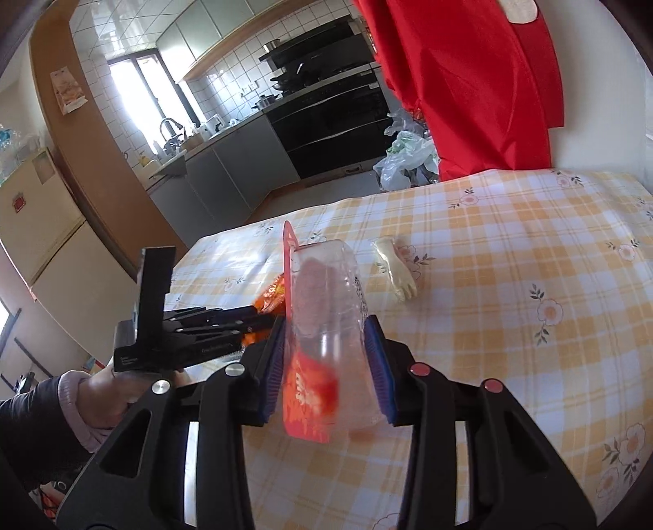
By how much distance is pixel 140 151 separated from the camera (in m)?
1.54

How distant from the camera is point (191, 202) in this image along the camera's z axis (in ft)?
4.69

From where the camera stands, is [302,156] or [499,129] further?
[302,156]

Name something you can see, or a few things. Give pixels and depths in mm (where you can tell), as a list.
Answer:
- cream rubber glove [396, 267]: 281 mm
- yellow checked tablecloth [509, 265]: 225 mm
- orange wrapper [271, 295]

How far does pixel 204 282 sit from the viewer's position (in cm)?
50.0

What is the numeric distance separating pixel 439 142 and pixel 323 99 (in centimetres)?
150.6

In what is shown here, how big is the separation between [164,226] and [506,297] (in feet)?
4.73

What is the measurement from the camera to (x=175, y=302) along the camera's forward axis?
495mm

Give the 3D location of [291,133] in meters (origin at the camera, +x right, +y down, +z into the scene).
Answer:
(-0.278, -1.004, 1.784)

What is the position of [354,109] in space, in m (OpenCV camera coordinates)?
(0.190, -1.070, 1.535)

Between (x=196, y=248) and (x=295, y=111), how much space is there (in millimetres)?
1444

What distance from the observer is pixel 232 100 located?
2163 mm

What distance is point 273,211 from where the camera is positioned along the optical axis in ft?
6.43

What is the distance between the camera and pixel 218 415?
5.6 centimetres

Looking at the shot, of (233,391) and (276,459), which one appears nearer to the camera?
(233,391)

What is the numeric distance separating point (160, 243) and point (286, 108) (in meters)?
1.31

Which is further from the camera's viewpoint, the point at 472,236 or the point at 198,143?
the point at 198,143

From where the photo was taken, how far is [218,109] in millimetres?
2264
